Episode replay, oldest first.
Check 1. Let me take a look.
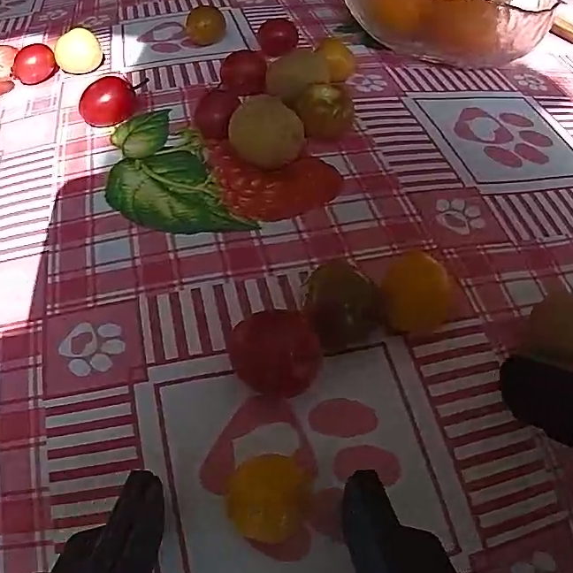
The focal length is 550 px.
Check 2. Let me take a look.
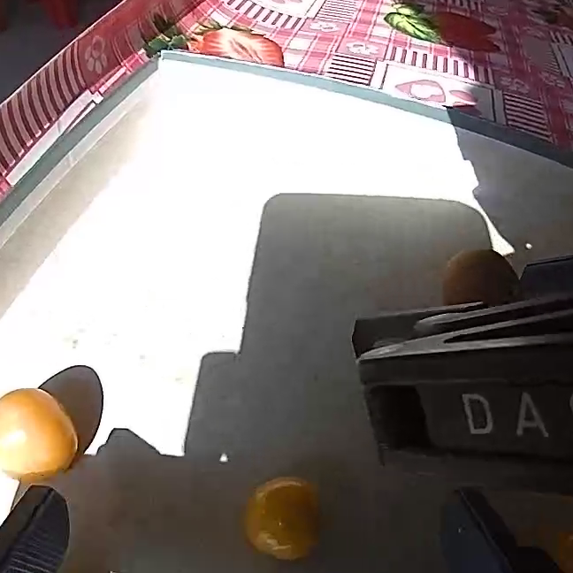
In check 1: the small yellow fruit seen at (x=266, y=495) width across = 1.9 cm
